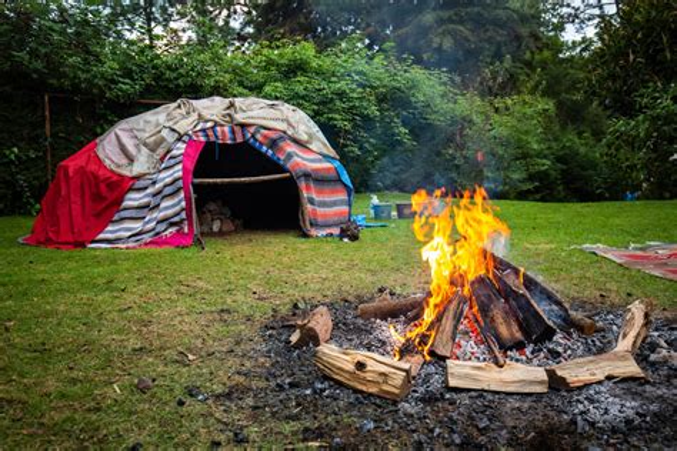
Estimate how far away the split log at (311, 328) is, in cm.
330.1
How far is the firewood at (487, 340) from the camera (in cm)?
301.8
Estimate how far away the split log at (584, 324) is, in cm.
336.5
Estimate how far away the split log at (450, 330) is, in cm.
307.4
